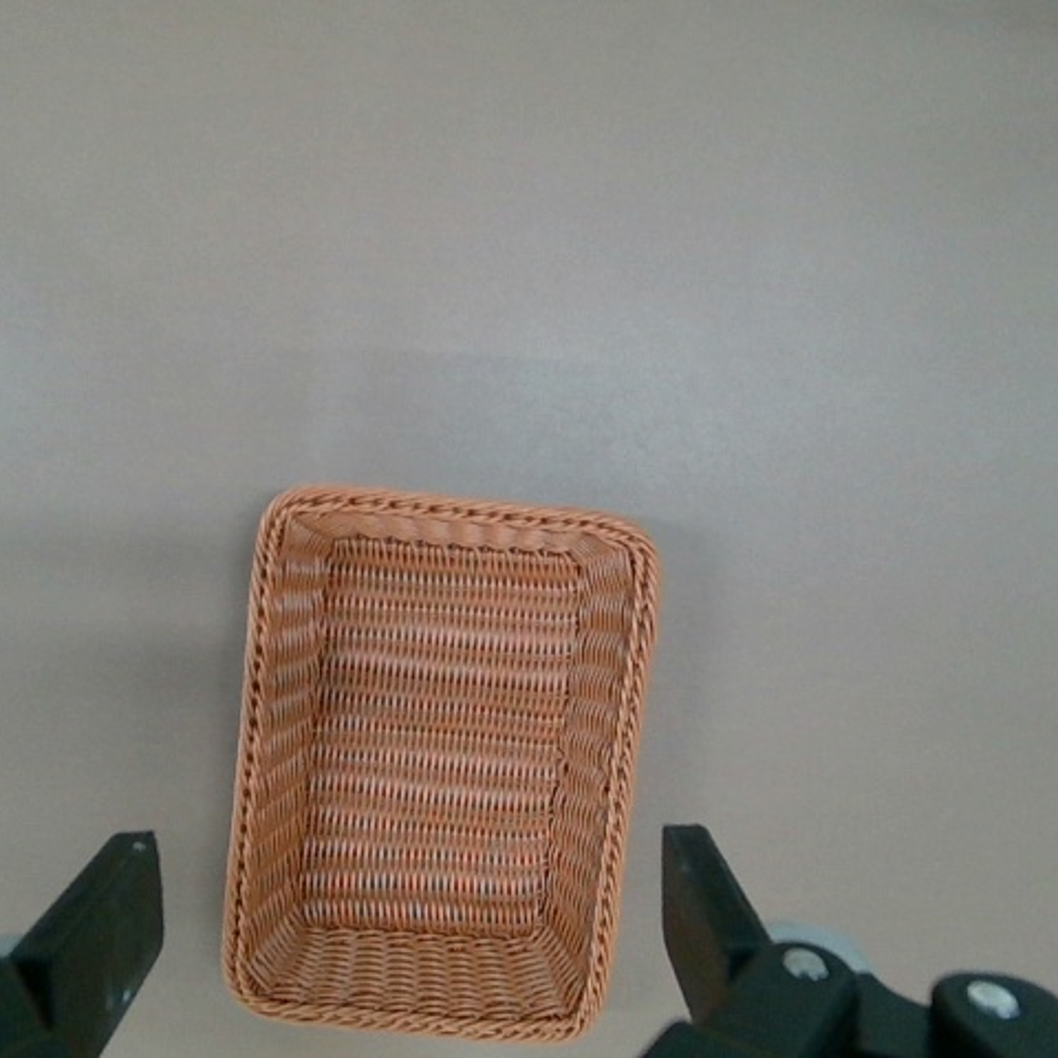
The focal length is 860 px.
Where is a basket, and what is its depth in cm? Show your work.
Position in the image: (450, 649)
Edge pixels: (239, 747), (630, 782)
Span in pixels = √((630 - 239)² + (782 - 747)²) = 393 px
Real span ≈ 24.0 cm
Distance from the camera = focal length × real span / span in pixels = 860 × 24.0 / 393 = 52.5 cm
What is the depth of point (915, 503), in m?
0.566
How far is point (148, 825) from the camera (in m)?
0.580
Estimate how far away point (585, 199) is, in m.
0.550
